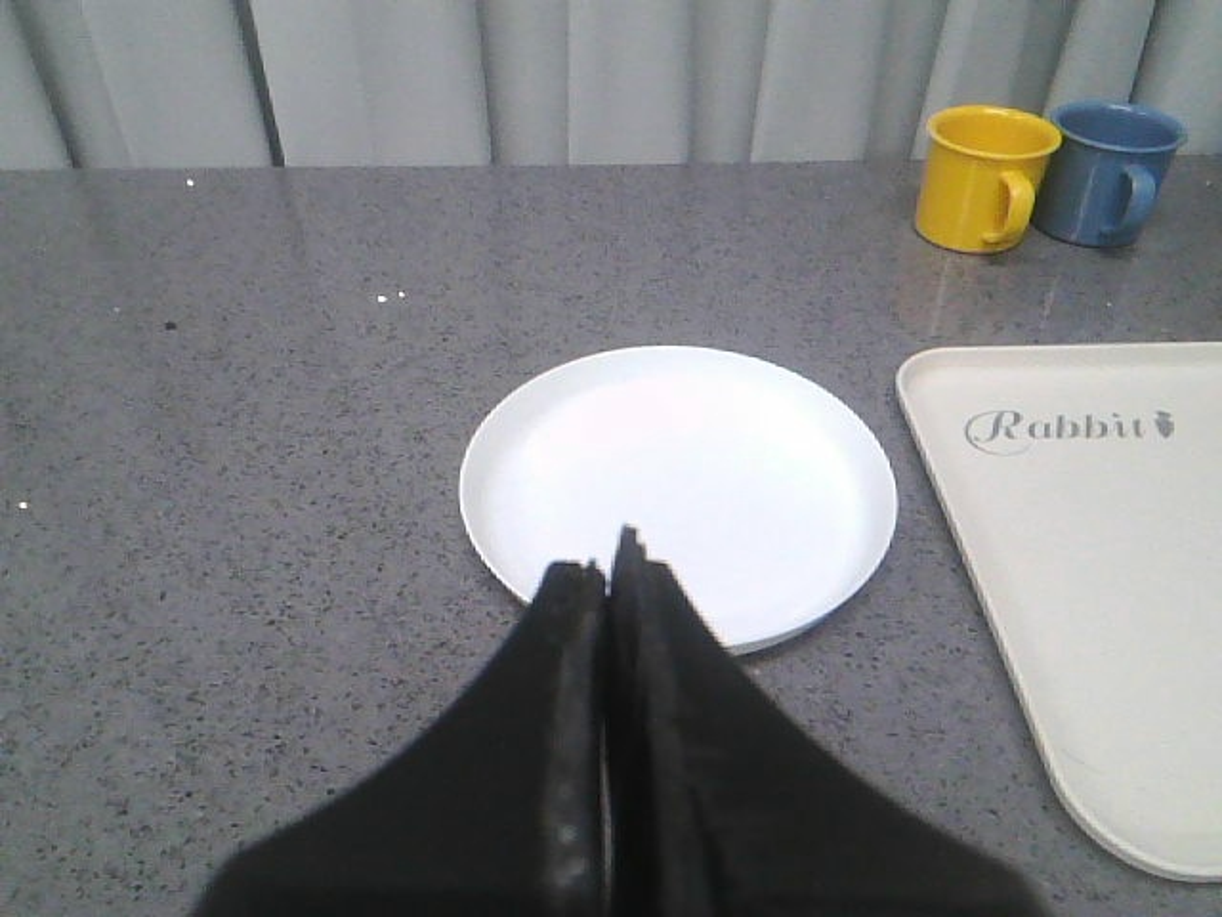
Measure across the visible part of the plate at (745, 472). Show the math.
Real span ≈ 18.3 cm
Edges: (474, 437), (888, 540)
Span in the image = sqrt((888 - 474)^2 + (540 - 437)^2) = 427 px
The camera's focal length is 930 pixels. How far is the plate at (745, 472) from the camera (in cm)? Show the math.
Distance = focal length * real span / span in the image = 930 * 18.3 / 427 = 39.9 cm
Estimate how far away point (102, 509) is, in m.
0.420
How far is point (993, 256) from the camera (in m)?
0.585
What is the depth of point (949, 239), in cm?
58.9
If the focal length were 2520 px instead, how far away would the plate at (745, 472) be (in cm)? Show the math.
Distance = focal length * real span / span in the image = 2520 * 18.3 / 427 = 108.0 cm
